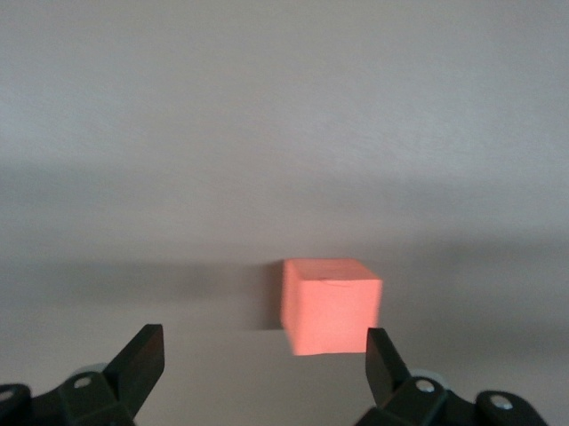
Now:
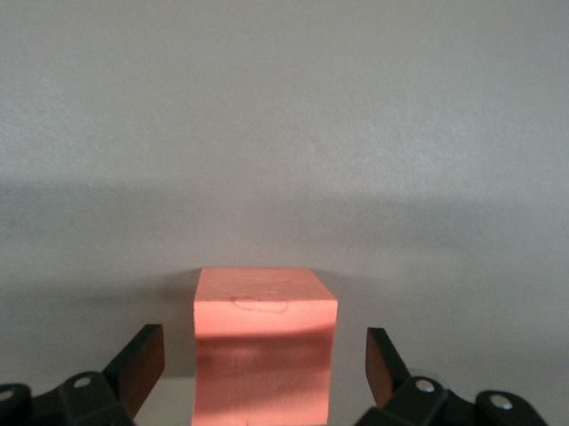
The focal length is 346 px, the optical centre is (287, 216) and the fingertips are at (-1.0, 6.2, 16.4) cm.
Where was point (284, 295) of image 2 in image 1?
[348, 276]
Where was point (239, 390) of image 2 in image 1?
[322, 332]
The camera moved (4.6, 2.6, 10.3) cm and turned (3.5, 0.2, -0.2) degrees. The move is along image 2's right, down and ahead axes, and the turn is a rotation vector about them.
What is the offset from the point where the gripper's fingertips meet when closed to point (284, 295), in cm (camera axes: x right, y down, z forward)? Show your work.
In image 1: (348, 276)
Lens distortion: small
With the camera's turn undone = (348, 276) rotated by (-3.5, -0.2, 0.2) degrees = (347, 298)
Parallax in x = 347 - 284 = 63 px
Pixels from centre = 347 - 287 = 60 px
Depth = (focal length * move right - pixels from centre * move ahead) / parallax = (346 * 4.6 - 60 * 10.3) / 63 = (1591.6 - 618) / 63 = 973.6 / 63 = 15.5 cm
Right of the camera = (x - centre x) * depth / focal length = (284 - 287) * 15.5 / 346 = -0.1 cm
Down from the camera = (y - centre y) * depth / focal length = (295 - 216) * 15.5 / 346 = 3.5 cm
From the fingertips = (right, down, depth) - fingertips = (-0.1, 3.5, 15.5) - (-1.0, 6.2, 16.4) = (0.9, -2.7, -0.9) cm
Between the fingers? no
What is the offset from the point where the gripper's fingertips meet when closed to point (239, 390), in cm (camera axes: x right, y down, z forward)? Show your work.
In image 1: (322, 332)
Lens distortion: small
With the camera's turn undone = (322, 332) rotated by (-3.5, -0.2, 0.2) degrees = (321, 356)
Parallax in x = 321 - 239 = 82 px
Pixels from centre = 321 - 287 = 34 px
Depth = (focal length * move right - pixels from centre * move ahead) / parallax = (346 * 4.6 - 34 * 10.3) / 82 = (1591.6 - 350.2) / 82 = 1241.4 / 82 = 15.1 cm
Right of the camera = (x - centre x) * depth / focal length = (239 - 287) * 15.1 / 346 = -2.1 cm
Down from the camera = (y - centre y) * depth / focal length = (390 - 216) * 15.1 / 346 = 7.6 cm
From the fingertips = (right, down, depth) - fingertips = (-2.1, 7.6, 15.1) - (-1.0, 6.2, 16.4) = (-1.1, 1.4, -1.3) cm
Between the fingers? maybe
